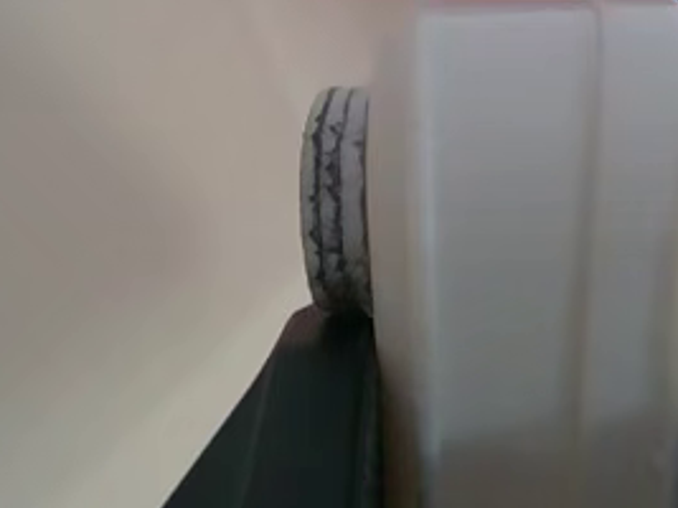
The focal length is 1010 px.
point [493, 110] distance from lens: 0.065 m
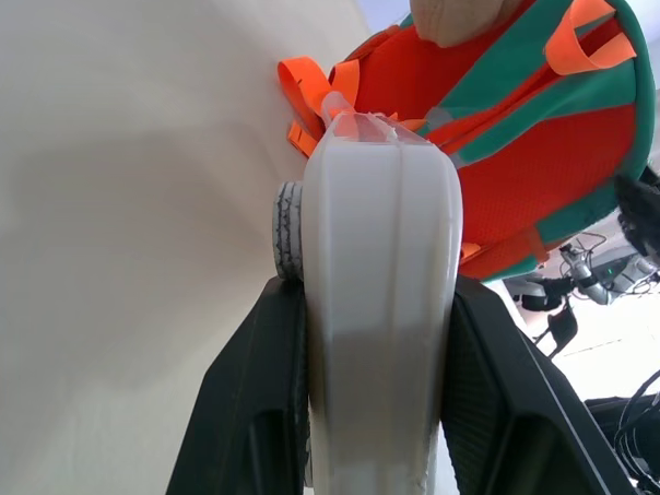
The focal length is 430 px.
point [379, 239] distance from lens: 0.066 m
